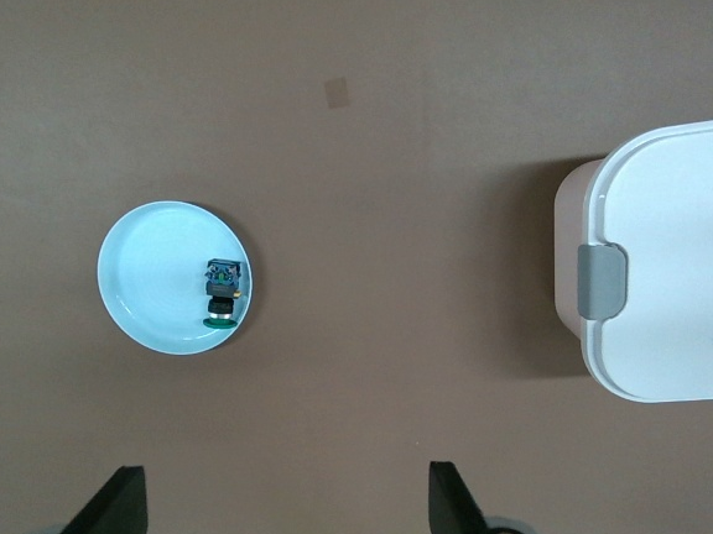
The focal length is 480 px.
Measured across, the light blue plate at (x=150, y=286) comes to 0.186 metres.
Of the light blue plate at (x=150, y=286) and the box at (x=664, y=262), the camera is closer to the box.
The small blue-and-black component at (x=222, y=291) sits 0.550 metres from the camera.
The distance separating the box at (x=664, y=262) and the small blue-and-black component at (x=222, y=291) is roughly 0.427 metres.
